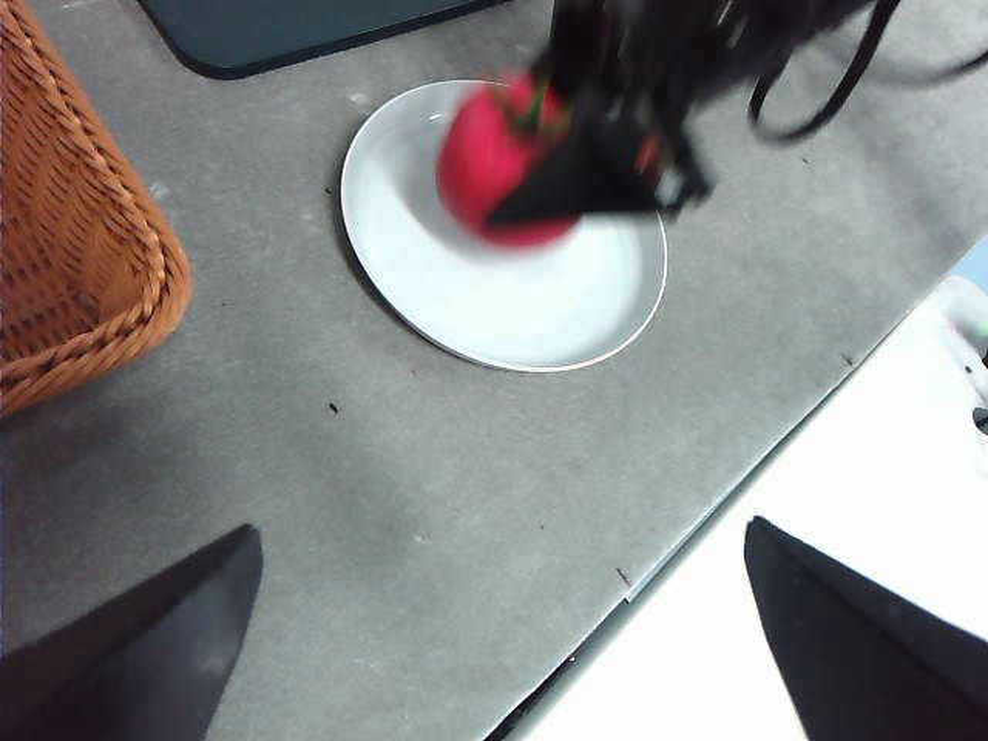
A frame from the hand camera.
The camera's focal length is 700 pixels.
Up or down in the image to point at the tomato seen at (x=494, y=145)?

up

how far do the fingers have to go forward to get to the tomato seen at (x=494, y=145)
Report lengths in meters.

0.234

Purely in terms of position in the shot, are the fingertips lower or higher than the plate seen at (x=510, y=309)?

lower

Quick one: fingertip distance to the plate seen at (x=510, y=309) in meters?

0.261

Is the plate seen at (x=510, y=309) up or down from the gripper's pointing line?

down

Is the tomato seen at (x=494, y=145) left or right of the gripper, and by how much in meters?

0.006 left

